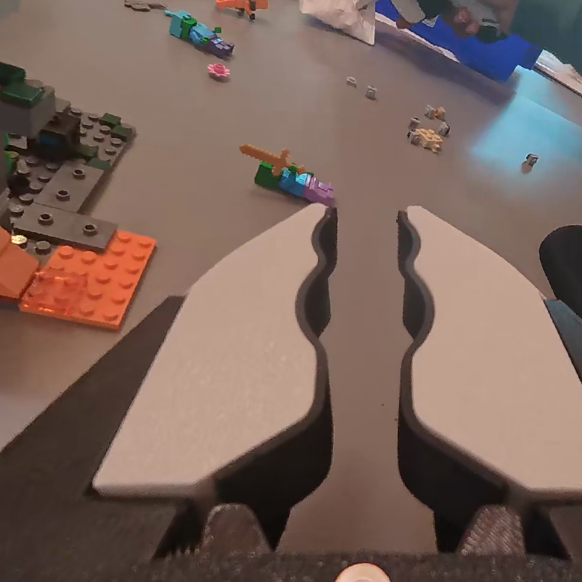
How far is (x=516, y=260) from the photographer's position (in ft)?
0.991

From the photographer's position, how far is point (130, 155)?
26.9 cm

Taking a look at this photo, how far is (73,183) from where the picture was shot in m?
0.234

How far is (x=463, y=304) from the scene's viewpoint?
8.9cm

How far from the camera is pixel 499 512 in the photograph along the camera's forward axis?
59mm

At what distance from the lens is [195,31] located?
0.367m

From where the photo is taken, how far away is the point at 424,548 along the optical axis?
172 millimetres

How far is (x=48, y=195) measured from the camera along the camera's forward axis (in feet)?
0.742
